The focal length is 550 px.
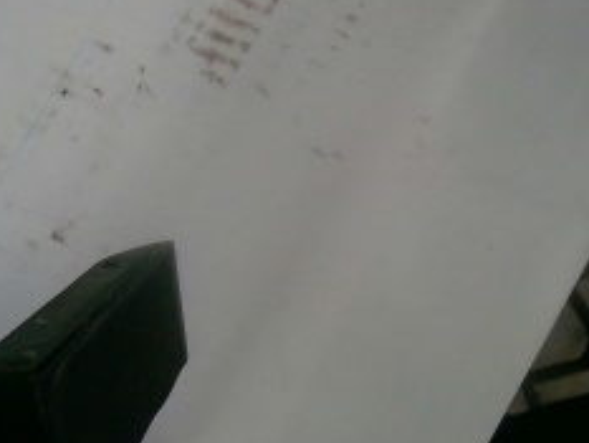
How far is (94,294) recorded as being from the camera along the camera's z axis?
8.2 cm

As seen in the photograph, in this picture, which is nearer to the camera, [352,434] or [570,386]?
[352,434]

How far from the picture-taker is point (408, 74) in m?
0.302

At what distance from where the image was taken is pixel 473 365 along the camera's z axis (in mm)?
296

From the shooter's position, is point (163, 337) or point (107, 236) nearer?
point (163, 337)

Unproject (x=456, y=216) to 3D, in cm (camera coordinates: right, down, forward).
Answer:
(9.1, -0.3, 29.9)

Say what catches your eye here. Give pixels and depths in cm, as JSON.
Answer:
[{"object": "white sheet", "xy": [332, 180], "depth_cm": 30.1}]

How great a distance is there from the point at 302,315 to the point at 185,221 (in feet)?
0.262

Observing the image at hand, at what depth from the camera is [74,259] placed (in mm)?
304

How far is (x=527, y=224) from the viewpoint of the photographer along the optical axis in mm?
298

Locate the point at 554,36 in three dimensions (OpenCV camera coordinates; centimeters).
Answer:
(15.0, -10.6, 30.1)

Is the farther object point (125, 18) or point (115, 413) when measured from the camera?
point (125, 18)

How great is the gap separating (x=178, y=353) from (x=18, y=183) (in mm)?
241

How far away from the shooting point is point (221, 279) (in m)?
0.301

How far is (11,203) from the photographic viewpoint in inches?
12.04

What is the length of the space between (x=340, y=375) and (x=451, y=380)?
0.062 m

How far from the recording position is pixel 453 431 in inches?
11.61
